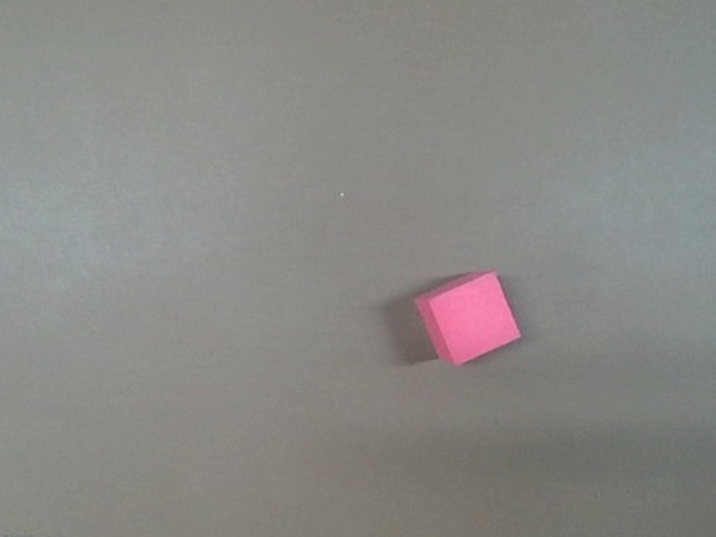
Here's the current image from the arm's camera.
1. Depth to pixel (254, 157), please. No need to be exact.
approx. 0.63m
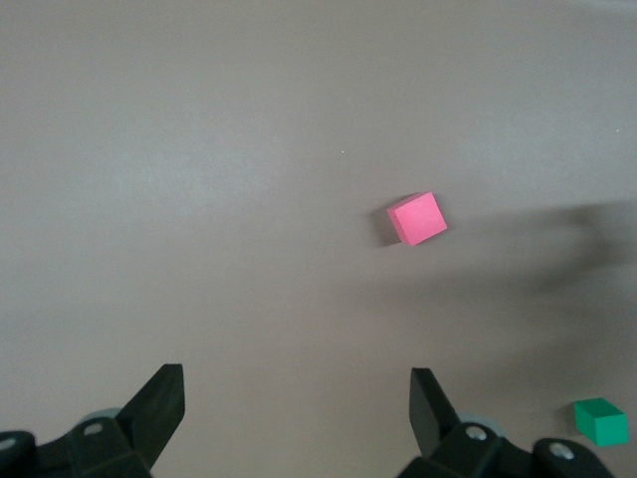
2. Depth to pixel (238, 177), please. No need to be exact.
approx. 0.60m
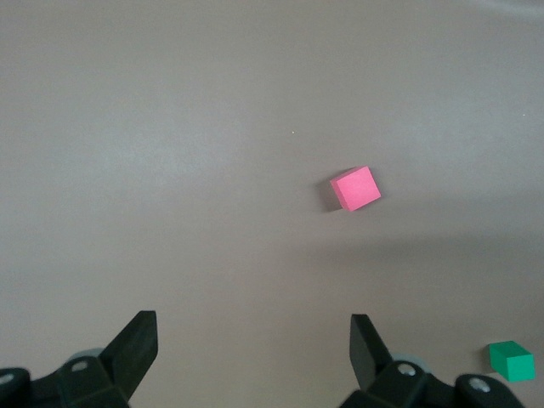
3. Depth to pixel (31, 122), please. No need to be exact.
approx. 0.60m
